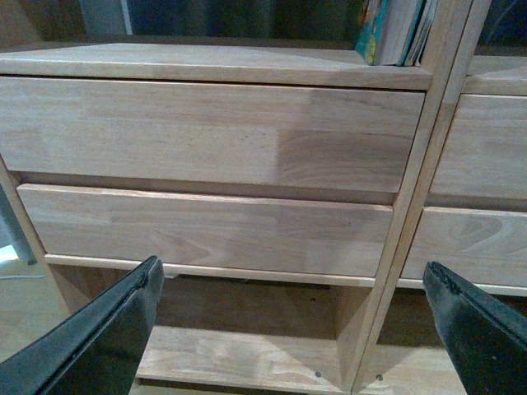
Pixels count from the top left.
Operator: Suppose someone mistakenly exchanged the positions of the teal book at pixel (375, 34) and the drawer fronts at pixel (205, 131). Would the teal book at pixel (375, 34) end up on the right or left of the drawer fronts at pixel (205, 131) from this camera's view?
Robot: Left.
Operator: Looking through the camera, which side of the teal book at pixel (375, 34) does the drawer fronts at pixel (205, 131) sit on, right or left?
Robot: Left.
